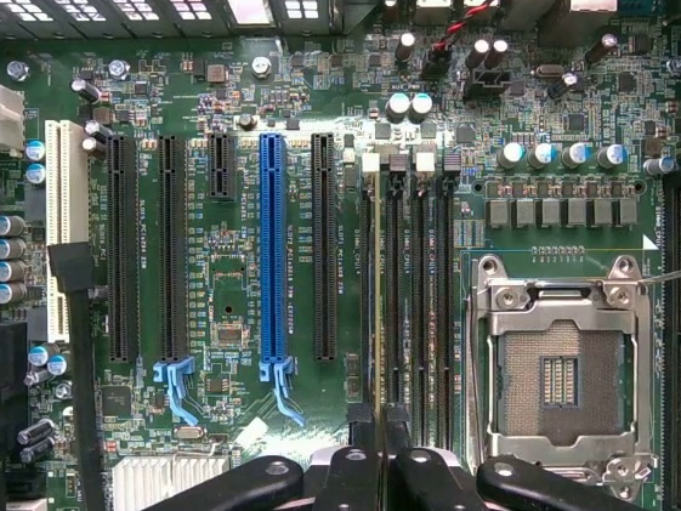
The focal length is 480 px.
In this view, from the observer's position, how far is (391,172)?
0.178m

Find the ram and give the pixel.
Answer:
(378, 280)

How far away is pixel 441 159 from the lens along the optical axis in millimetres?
195

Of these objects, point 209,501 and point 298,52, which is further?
point 298,52

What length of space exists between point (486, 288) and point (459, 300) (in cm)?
1.2

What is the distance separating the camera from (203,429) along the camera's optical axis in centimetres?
19.7

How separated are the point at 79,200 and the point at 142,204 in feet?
0.077

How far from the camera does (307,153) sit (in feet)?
0.647

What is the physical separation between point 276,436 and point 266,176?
4.17 inches

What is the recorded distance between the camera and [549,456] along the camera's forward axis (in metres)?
0.190

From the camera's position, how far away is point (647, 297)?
0.192 meters

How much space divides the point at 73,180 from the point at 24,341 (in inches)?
2.75

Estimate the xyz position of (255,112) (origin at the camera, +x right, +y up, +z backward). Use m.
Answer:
(-0.035, 0.059, -0.197)

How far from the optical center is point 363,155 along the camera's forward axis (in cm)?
17.8

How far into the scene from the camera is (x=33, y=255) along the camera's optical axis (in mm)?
198

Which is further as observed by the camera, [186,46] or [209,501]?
[186,46]

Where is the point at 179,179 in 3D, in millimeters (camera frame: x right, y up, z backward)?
(-66, 31, -195)
